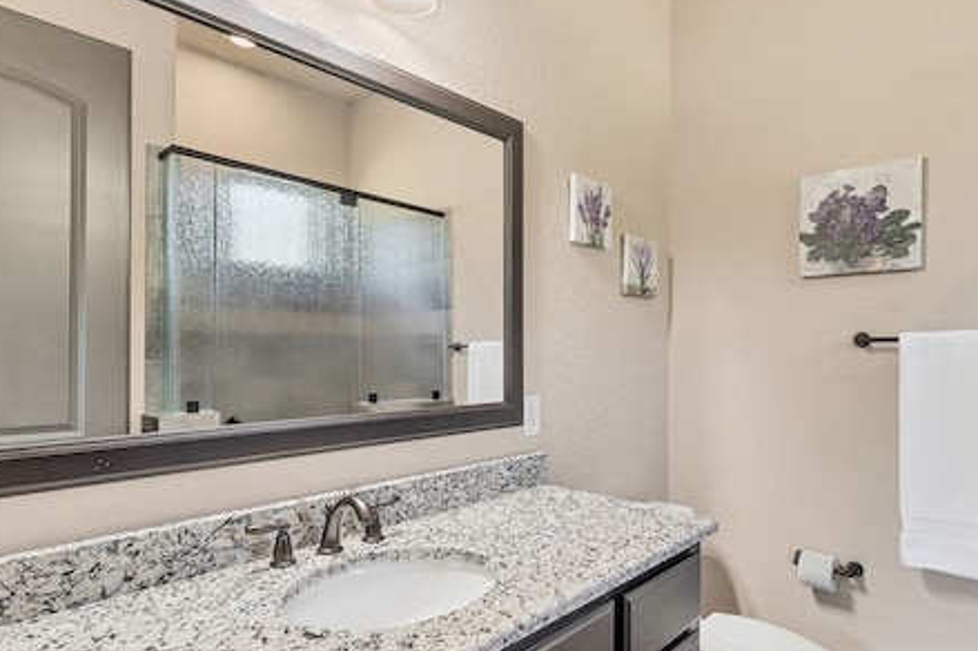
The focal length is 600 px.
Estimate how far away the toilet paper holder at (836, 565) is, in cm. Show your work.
Opposite edges: (793, 554), (864, 572)
True size ≈ 22.9 cm
Size in pixels = √((864 − 793)² + (572 − 554)²) = 73 px
Depth = focal length × true size ÷ size in pixels = 600 × 22.9 ÷ 73 = 188.2 cm
